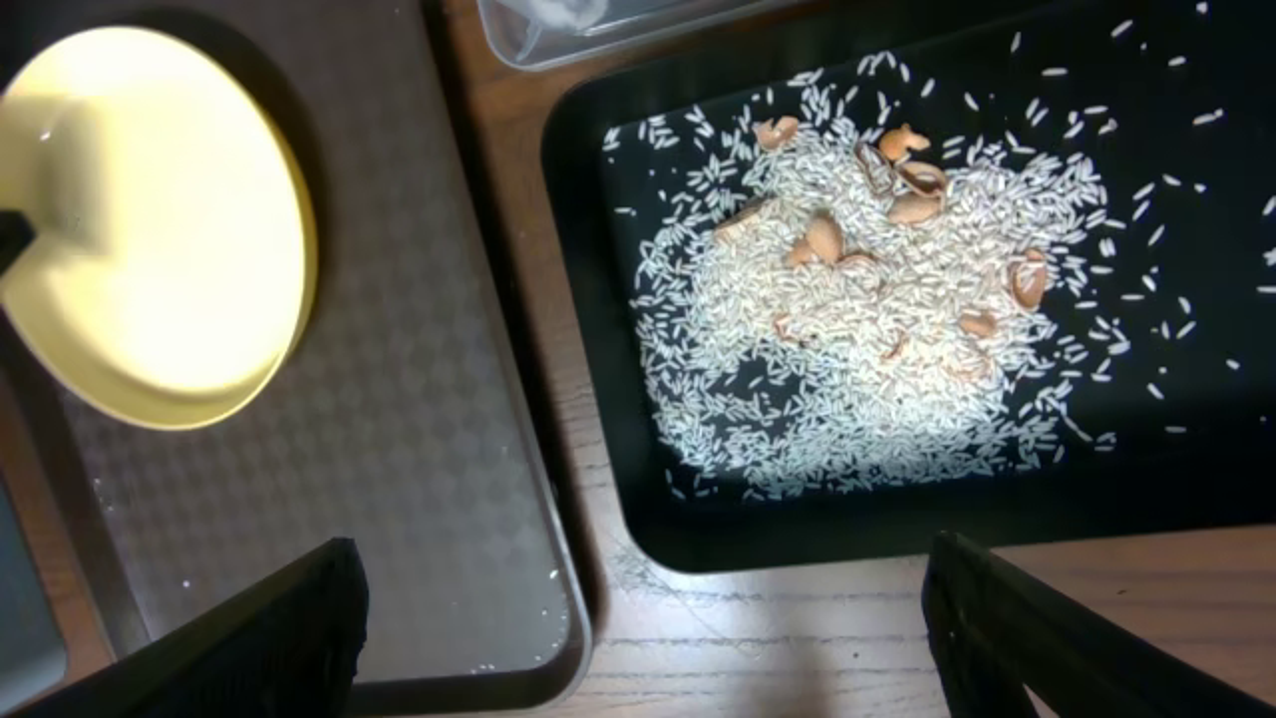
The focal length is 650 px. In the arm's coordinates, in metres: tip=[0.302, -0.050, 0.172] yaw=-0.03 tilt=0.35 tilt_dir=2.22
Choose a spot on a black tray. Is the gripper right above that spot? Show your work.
Black tray: at (1177, 481)
Where the gripper would land: (731, 373)
Offset right in the image ≈ 0.161 m
Offset up in the image ≈ -0.030 m
Image right, in the arm's axes = (cos(yaw), sin(yaw)) = (cos(-0.03), sin(-0.03)) = (1.000, -0.030)
Image up, in the arm's axes = (-sin(yaw), cos(yaw)) = (0.030, 1.000)
Move = offset right × image right + offset up × image up = 0.161 × (1.000, -0.030) + (-0.030) × (0.030, 1.000) = (0.160, -0.035) m
New position = tip + move = (0.302, -0.050) + (0.160, -0.035) = (0.462, -0.085) m
Distance to move = √(0.160² + (-0.035)²) = 0.164 m
Lined up (within 0.02 m)? 0.164 ≥ 0.02, so no
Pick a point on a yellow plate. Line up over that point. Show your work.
Yellow plate: at (156, 290)
Where the gripper would land: (731, 373)
Offset right in the image ≈ -0.294 m
Offset up in the image ≈ 0.029 m
Image right, in the arm's axes = (cos(yaw), sin(yaw)) = (cos(-0.03), sin(-0.03)) = (1.000, -0.030)
Image up, in the arm's axes = (-sin(yaw), cos(yaw)) = (0.030, 1.000)
Move = offset right × image right + offset up × image up = -0.294 × (1.000, -0.030) + 0.029 × (0.030, 1.000) = (-0.293, 0.038) m
New position = tip + move = (0.302, -0.050) + (-0.293, 0.038) = (0.009, -0.012) m
Distance to move = √((-0.293)² + 0.038²) = 0.295 m
Lined up before moving (within 0.02 m)? 0.295 ≥ 0.02, so no
